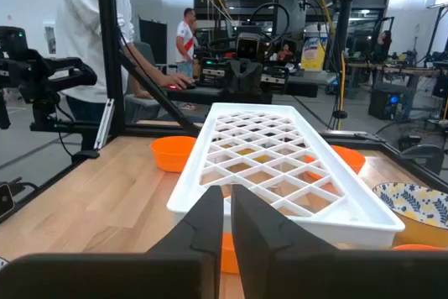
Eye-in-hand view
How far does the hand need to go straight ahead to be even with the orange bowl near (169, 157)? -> approximately 41.2 cm
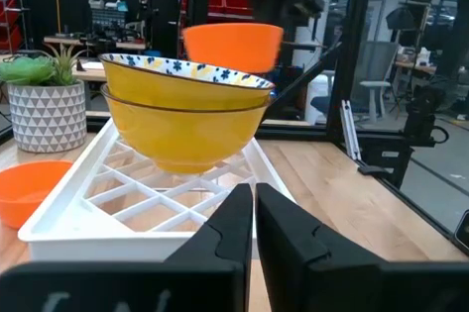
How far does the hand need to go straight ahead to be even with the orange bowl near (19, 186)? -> approximately 28.9 cm
